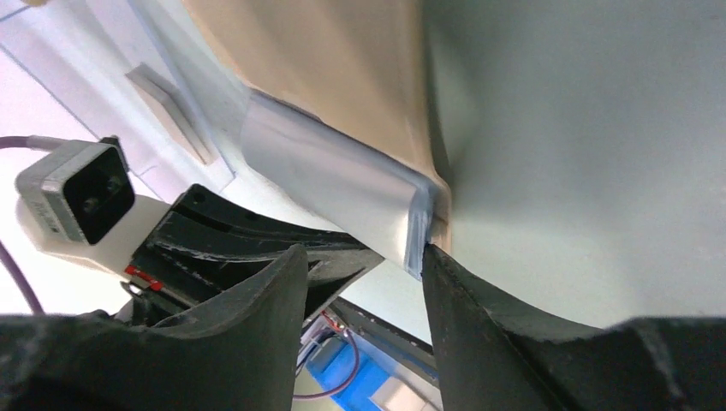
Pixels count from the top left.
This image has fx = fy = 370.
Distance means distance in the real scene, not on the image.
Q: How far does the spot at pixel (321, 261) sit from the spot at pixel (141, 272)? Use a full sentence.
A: Taking depth into account, the spot at pixel (141, 272) and the spot at pixel (321, 261) are 9.3 cm apart.
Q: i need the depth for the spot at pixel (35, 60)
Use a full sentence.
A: In this image, the depth of the spot at pixel (35, 60) is roughly 64.6 cm.
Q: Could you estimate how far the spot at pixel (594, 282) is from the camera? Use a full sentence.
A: In this image, the depth of the spot at pixel (594, 282) is roughly 10.6 cm.
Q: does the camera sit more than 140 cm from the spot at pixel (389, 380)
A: No
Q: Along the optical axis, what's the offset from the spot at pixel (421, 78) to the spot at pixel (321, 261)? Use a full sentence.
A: The distance from the camera to the spot at pixel (321, 261) exceeds that to the spot at pixel (421, 78) by 11.4 cm.
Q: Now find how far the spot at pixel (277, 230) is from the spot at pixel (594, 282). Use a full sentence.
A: The Euclidean distance from the spot at pixel (594, 282) to the spot at pixel (277, 230) measures 16.1 cm.
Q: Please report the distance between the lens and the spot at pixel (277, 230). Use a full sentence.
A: The distance from the camera to the spot at pixel (277, 230) is 21.5 cm.
